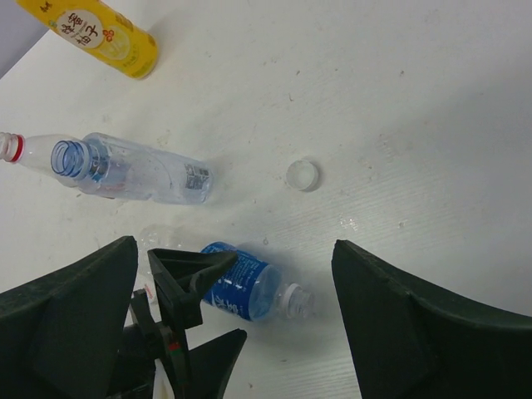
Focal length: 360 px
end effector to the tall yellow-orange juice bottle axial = 34.6 cm
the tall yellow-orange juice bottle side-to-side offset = 17.1 cm left
